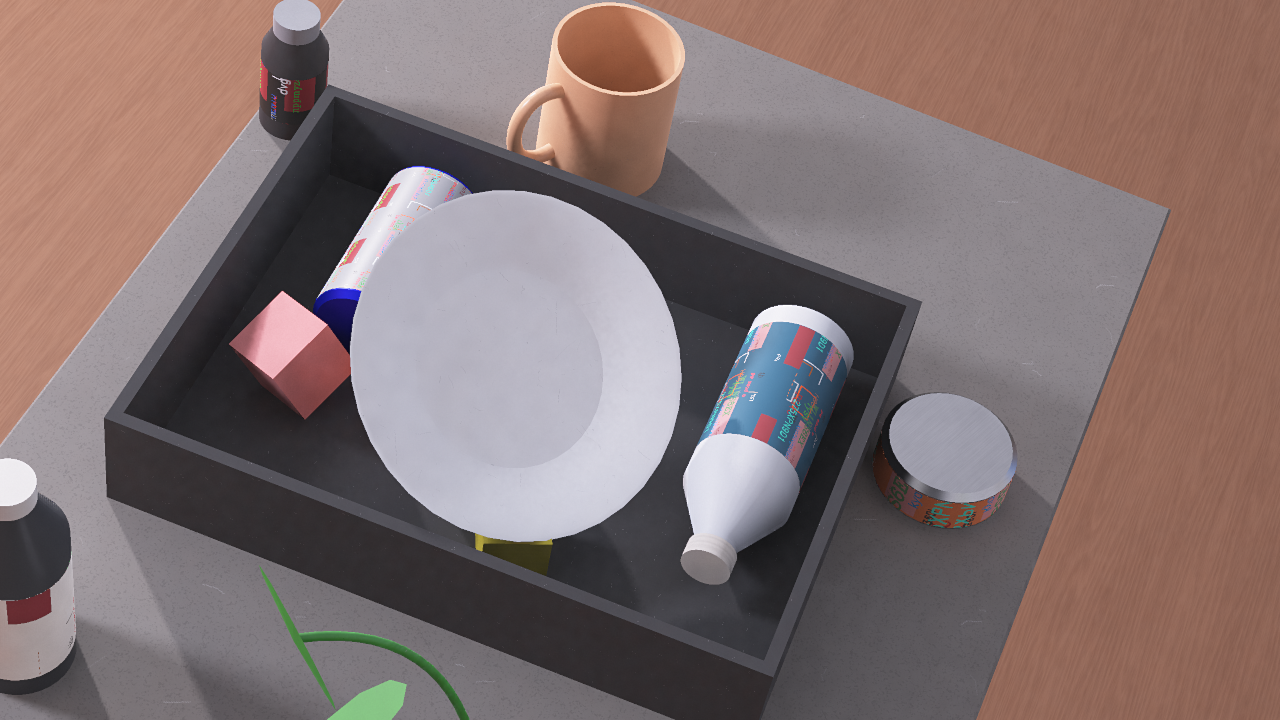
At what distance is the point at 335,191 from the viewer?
5.387 ft

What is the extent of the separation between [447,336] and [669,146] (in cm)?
32.3

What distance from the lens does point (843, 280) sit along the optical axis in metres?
1.56

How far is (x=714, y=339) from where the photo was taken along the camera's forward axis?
160.7 centimetres

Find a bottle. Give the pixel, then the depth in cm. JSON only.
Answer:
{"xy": [292, 67], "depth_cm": 161.9}

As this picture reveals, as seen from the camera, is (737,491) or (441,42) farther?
(441,42)

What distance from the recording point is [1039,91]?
3031mm

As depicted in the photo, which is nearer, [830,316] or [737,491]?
[737,491]

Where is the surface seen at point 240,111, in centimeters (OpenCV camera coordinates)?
(-44.7, -27.8, 282.4)

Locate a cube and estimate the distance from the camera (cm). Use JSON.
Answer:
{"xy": [293, 354], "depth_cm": 147.6}

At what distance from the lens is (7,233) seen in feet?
8.74

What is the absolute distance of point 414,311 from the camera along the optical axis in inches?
56.74

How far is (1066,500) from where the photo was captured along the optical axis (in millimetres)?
2635

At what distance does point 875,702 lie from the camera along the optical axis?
4.764ft

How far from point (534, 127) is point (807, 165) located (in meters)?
0.19

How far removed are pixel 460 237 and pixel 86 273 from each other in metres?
1.28

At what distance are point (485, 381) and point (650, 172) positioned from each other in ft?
0.90

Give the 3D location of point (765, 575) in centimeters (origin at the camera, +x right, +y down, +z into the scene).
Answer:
(7.4, 12.8, 149.5)

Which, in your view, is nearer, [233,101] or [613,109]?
[613,109]
